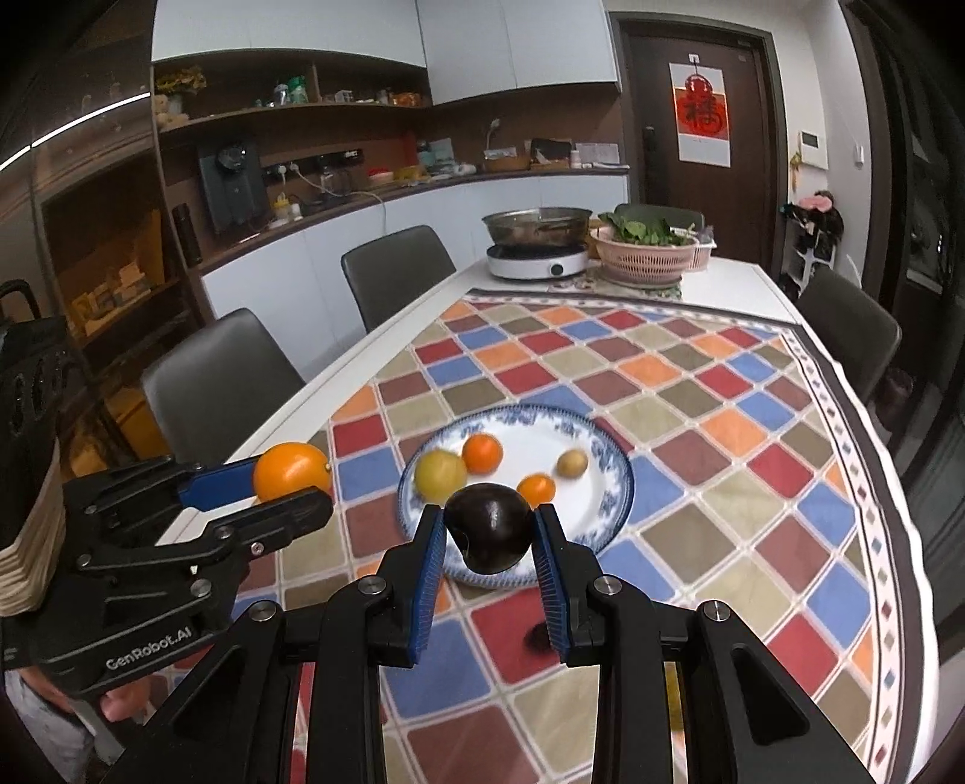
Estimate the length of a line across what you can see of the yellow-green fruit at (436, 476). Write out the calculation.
Physical span ≈ 4.9 cm
Edge pixels: (418, 493), (459, 456)
Apparent span = sqrt((459 - 418)^2 + (493 - 456)^2) = 55 px
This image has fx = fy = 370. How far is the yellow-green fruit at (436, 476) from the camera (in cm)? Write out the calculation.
Distance from the camera = focal length * physical span / apparent span = 370 * 4.9 / 55 = 33.0 cm
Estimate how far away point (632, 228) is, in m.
0.76
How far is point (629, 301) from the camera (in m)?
0.67
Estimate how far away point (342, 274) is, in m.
1.17
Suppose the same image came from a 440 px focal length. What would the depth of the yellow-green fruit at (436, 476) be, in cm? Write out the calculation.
Distance from the camera = focal length * physical span / apparent span = 440 * 4.9 / 55 = 39.2 cm
